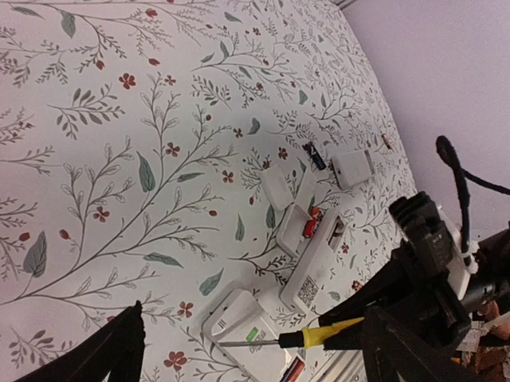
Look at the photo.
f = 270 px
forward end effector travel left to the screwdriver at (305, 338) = 5.4 cm
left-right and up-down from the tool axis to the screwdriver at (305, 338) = Right by 4.0 cm, down by 9.7 cm
